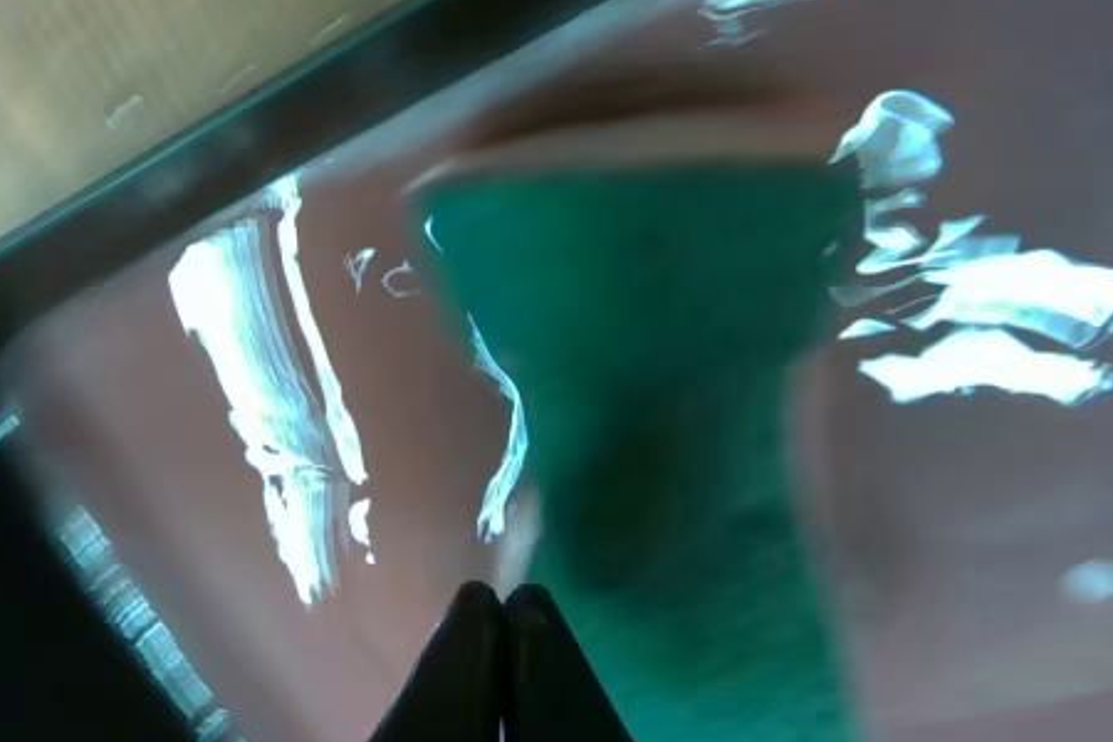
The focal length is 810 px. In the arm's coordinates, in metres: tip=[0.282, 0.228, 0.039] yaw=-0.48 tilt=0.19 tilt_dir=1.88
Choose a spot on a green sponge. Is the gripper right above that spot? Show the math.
Green sponge: pixel (686, 461)
Going straight down, the gripper lands at: (530, 474)
Error right in the image ≈ 0.024 m
Error up in the image ≈ 0.004 m
Image right, in the arm's axes = (cos(yaw), sin(yaw)) = (cos(-0.48), sin(-0.48)) = (0.887, -0.462)
Image up, in the arm's axes = (-sin(yaw), cos(yaw)) = (0.462, 0.887)
Move = error right * image right + error up * image up = 0.024 * (0.887, -0.462) + 0.004 * (0.462, 0.887) = (0.023, -0.008) m
Goal = tip + move = (0.282, 0.228) + (0.023, -0.008) = (0.305, 0.220) m
Length of the move = sqrt(0.023^2 + (-0.008)^2) = 0.024 m
Lined up (within 0.02 m)? 0.024 >= 0.02, so no
